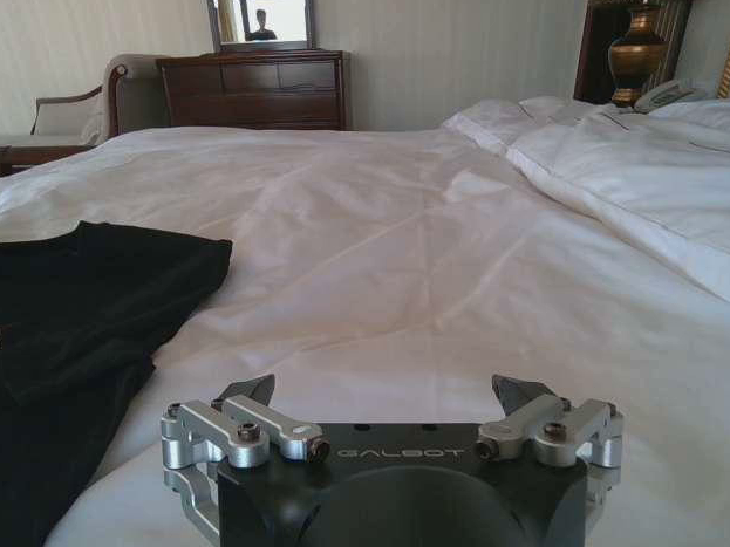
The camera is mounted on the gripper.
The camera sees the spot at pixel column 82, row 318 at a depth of 16.5 inches.
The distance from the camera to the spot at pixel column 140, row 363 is 12.5 inches.
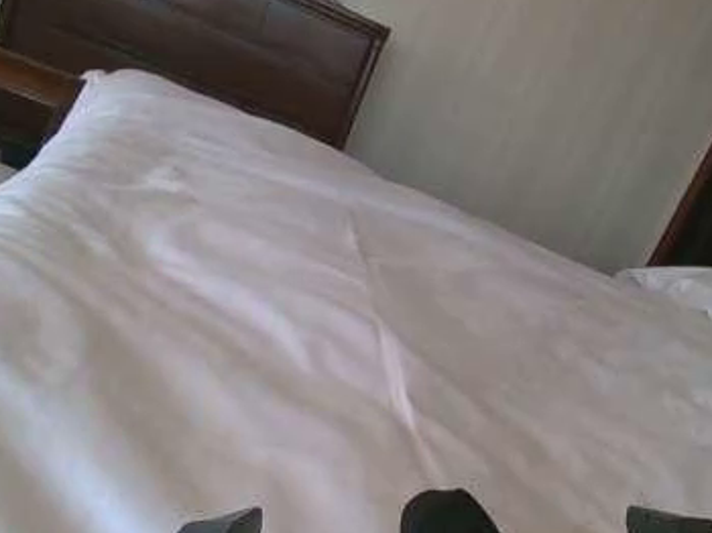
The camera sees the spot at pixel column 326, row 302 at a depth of 23.6 inches.
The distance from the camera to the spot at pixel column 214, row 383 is 17.1 inches.
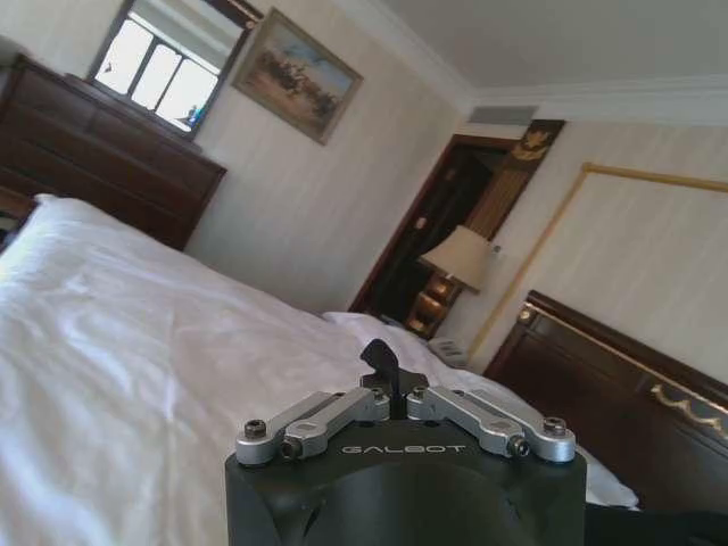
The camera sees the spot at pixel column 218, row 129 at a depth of 125.1 inches.
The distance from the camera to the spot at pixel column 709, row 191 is 79.9 inches.
